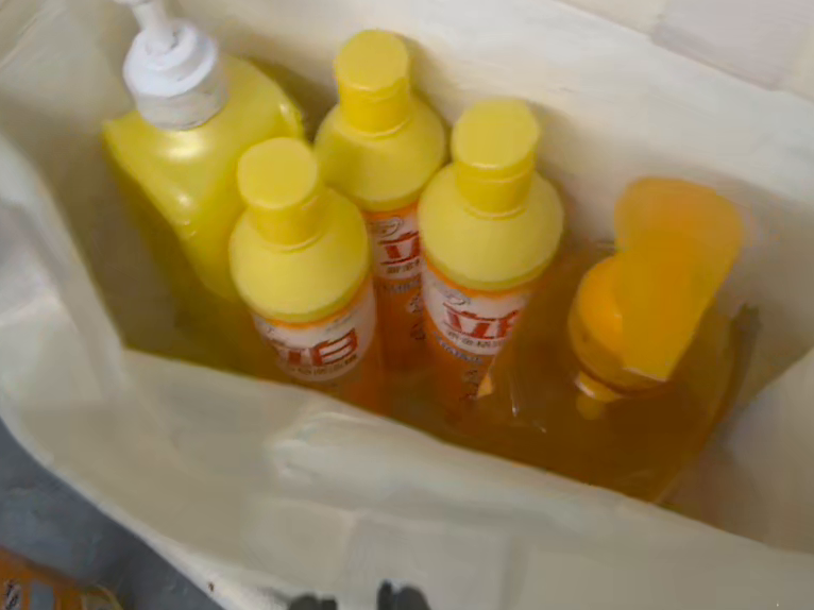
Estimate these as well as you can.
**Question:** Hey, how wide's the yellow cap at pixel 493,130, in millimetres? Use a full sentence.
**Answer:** The estimated width of the yellow cap at pixel 493,130 is 26 millimetres.

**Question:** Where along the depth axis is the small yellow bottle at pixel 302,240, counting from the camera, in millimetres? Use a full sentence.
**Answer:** Looking through the camera, the small yellow bottle at pixel 302,240 is about 245 millimetres away.

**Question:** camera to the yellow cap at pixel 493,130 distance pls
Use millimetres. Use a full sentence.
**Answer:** The z-distance from the camera to the yellow cap at pixel 493,130 is 235 millimetres.

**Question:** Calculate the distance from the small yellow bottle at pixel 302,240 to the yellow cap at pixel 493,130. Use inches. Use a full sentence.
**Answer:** Measured point to point, the small yellow bottle at pixel 302,240 and the yellow cap at pixel 493,130 are 2.9 inches apart.

